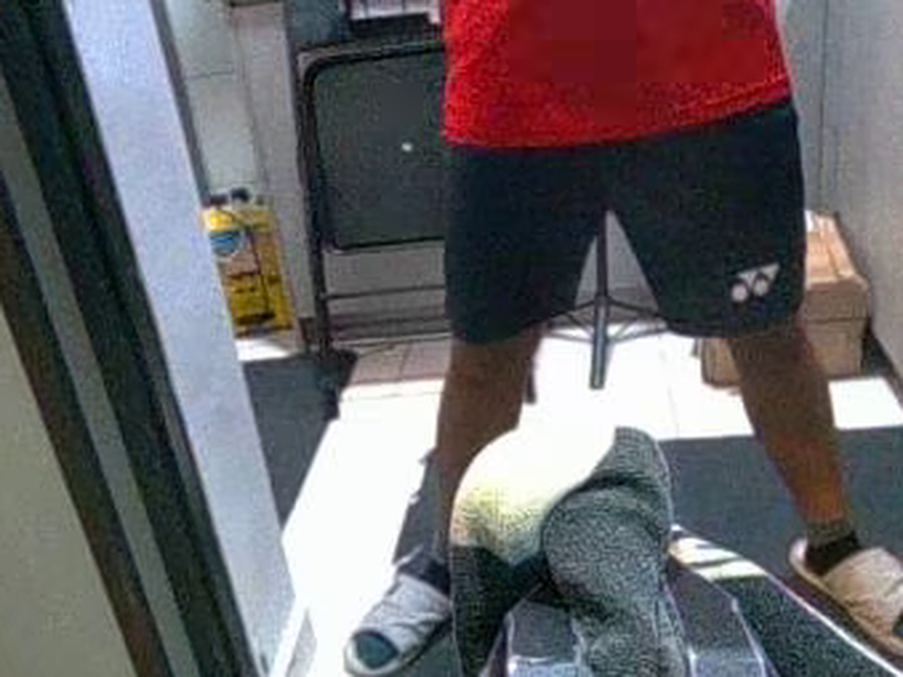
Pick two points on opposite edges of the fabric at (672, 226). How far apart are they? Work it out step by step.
True span ~ 38.3 cm
Opposite edges: (445, 247), (803, 214)
Span in pixels = sqrt((803 - 445)**2 + (247 - 214)**2) = 360 px
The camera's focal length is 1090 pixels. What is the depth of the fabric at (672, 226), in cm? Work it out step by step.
Depth = focal length * true span / span in pixels = 1090 * 38.3 / 360 = 116.0 cm
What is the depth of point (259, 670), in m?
1.194
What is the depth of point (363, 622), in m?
1.369
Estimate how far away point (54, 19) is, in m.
0.879
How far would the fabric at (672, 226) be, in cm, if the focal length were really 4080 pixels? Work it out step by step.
Depth = focal length * true span / span in pixels = 4080 * 38.3 / 360 = 434.1 cm
